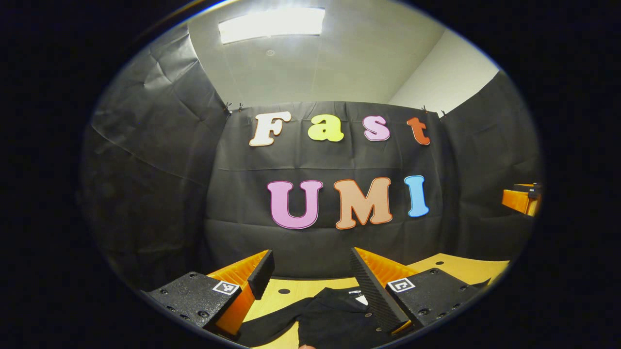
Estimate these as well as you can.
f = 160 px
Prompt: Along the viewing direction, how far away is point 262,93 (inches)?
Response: approx. 85.2 inches

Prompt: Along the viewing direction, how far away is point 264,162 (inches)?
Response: approx. 35.1 inches

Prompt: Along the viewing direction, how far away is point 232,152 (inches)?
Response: approx. 36.5 inches

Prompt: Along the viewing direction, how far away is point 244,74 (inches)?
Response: approx. 65.4 inches

